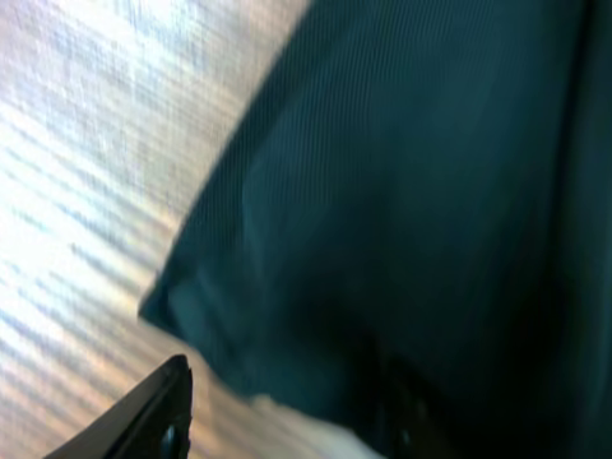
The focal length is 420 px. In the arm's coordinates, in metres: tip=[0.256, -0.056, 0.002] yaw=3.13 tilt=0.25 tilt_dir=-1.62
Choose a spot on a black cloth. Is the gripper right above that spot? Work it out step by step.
Black cloth: pixel (441, 225)
Spot straight below the gripper: (287, 351)
Gap right in the image ≈ 0.038 m
Gap up in the image ≈ 0.033 m
Image right, in the arm's axes = (cos(yaw), sin(yaw)) = (cos(3.13), sin(3.13)) = (-1.000, 0.012)
Image up, in the arm's axes = (-sin(yaw), cos(yaw)) = (-0.012, -1.000)
Move = gap right * image right + gap up * image up = 0.038 * (-1.000, 0.012) + 0.033 * (-0.012, -1.000) = (-0.038, -0.033) m
Target = tip + move = (0.256, -0.056) + (-0.038, -0.033) = (0.218, -0.089) m
Length of the move = sqrt((-0.038)^2 + (-0.033)^2) = 0.050 m
Lined up (within 0.02 m)? 0.050 >= 0.02, so no
